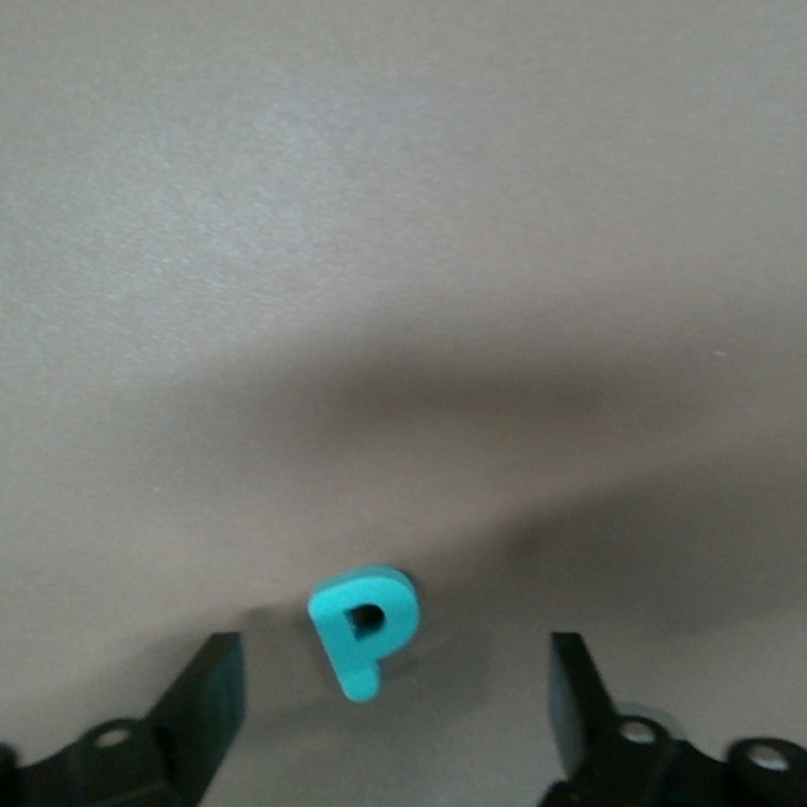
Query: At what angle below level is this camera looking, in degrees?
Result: 81 degrees
